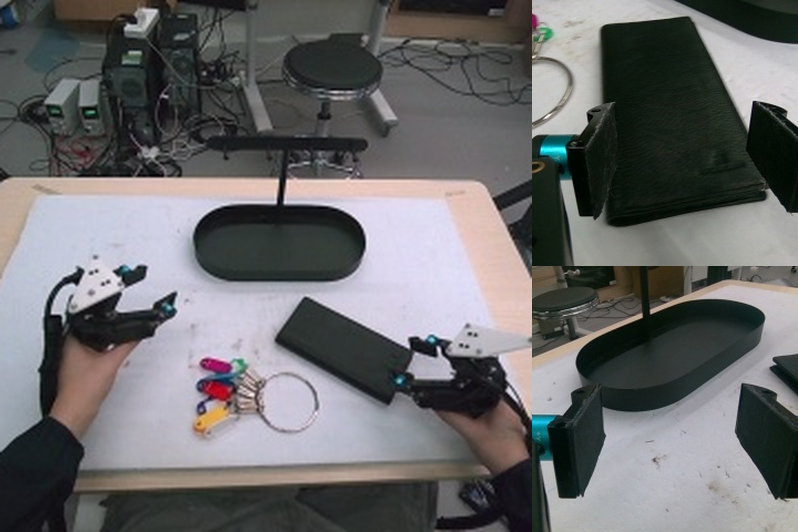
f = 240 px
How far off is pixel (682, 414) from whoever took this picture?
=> around 248 mm
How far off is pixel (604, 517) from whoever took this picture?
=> around 168 mm
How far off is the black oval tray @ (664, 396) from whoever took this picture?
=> around 248 mm
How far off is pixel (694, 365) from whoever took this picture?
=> around 321 mm
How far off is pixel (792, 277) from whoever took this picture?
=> around 2891 mm
